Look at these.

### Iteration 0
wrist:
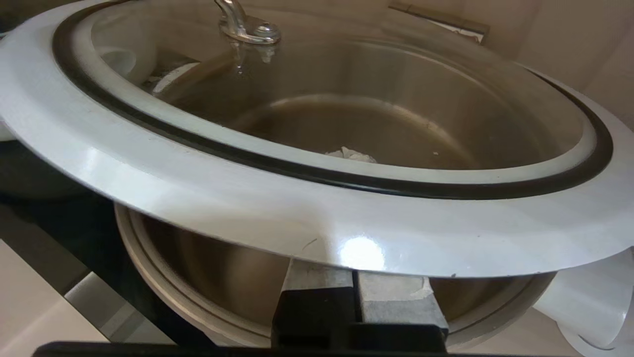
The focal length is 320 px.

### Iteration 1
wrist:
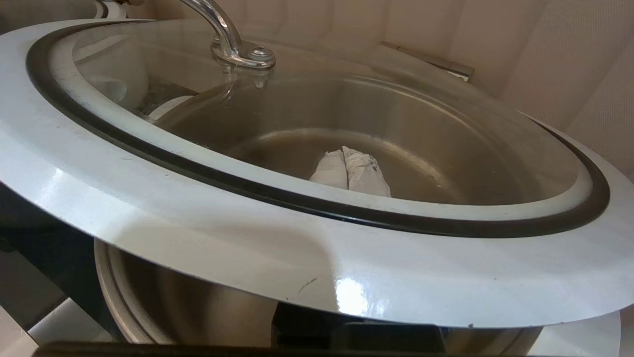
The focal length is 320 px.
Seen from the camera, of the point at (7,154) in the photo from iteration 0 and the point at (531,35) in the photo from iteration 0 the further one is the point at (7,154) in the photo from iteration 0.
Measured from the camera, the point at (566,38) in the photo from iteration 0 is 32.2 cm away.
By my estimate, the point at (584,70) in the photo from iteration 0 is 32.8 cm from the camera.
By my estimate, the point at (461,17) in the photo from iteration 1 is 34.8 cm from the camera.
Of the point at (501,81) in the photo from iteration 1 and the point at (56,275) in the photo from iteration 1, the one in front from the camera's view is the point at (56,275) in the photo from iteration 1.
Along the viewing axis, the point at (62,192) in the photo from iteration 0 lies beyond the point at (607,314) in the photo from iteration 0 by 18.8 cm.
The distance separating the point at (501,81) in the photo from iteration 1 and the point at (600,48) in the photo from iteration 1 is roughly 8.6 cm.
